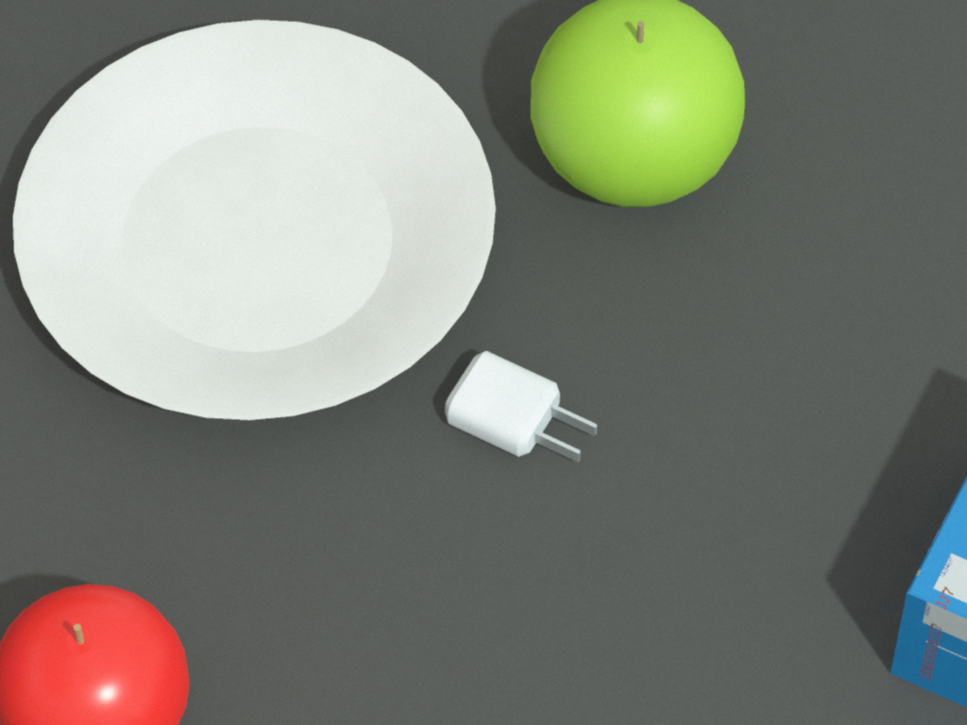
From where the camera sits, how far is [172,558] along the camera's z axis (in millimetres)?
1253

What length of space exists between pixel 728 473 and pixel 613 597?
67 mm

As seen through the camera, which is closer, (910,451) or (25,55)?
(910,451)

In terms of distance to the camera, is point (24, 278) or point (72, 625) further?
point (24, 278)

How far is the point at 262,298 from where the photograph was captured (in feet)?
4.288

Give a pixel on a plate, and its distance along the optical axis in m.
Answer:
[254,219], 1.326 m

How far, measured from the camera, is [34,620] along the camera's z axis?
1.176m

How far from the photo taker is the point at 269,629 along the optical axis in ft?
4.061

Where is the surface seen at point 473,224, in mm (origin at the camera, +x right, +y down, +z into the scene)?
(-4, -52, 1306)

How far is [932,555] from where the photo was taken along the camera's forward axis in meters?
1.179

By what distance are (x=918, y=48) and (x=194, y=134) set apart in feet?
0.948

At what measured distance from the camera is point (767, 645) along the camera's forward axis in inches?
48.51

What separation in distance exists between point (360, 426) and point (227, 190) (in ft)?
0.383

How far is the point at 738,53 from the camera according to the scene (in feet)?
4.496

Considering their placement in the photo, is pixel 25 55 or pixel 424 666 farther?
pixel 25 55

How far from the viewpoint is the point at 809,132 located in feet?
4.428

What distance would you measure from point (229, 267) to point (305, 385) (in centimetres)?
6.8

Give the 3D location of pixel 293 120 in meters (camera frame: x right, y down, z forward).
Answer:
(-0.074, -0.095, 1.348)
